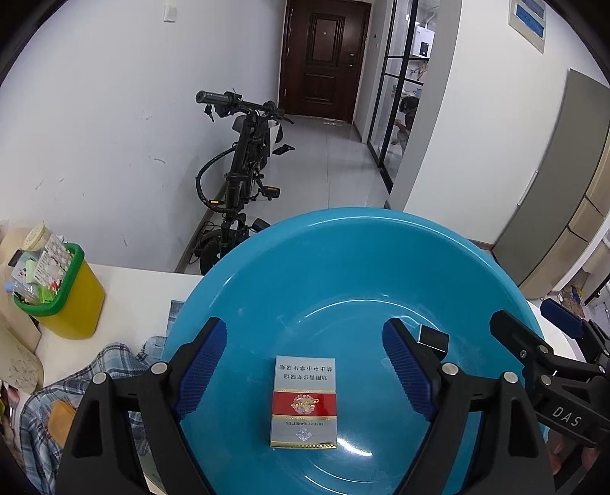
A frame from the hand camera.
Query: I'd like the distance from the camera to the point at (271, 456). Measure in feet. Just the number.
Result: 0.5
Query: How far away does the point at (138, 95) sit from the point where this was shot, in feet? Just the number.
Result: 1.6
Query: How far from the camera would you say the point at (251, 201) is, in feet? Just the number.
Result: 5.3
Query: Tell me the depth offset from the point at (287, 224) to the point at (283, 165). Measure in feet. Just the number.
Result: 5.9
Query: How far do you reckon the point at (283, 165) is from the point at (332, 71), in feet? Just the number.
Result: 6.8
